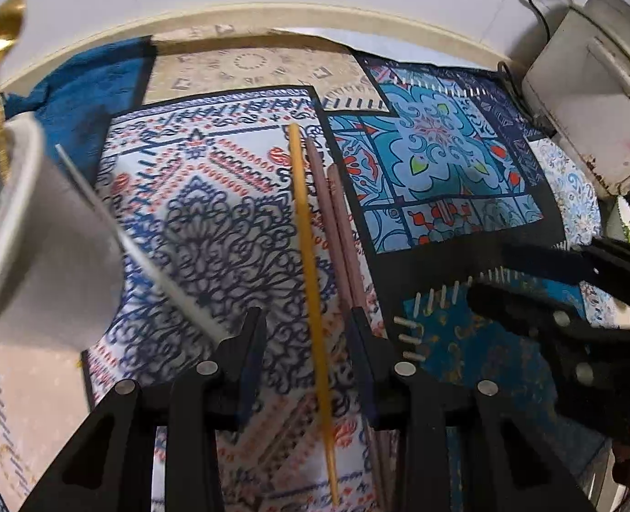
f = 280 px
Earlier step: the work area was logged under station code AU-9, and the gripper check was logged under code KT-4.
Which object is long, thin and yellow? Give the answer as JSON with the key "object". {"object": "stick"}
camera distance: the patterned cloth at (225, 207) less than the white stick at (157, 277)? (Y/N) N
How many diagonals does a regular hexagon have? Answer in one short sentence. A regular hexagon has nine diagonals.
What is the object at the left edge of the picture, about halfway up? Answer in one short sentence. It is a white, cup-like container.
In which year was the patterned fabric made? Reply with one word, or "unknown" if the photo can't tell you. Unknown
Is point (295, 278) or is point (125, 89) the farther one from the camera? point (125, 89)
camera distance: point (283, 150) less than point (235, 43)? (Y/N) Y
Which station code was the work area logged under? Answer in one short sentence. The work area was logged under station code AU-9.
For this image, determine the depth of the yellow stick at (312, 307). 14 cm
